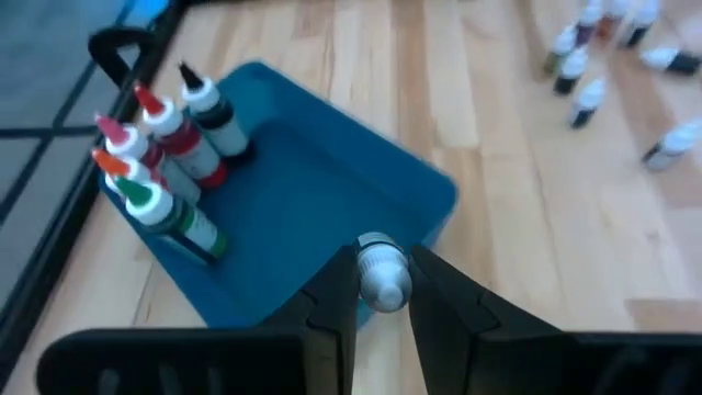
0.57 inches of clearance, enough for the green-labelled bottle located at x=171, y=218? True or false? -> false
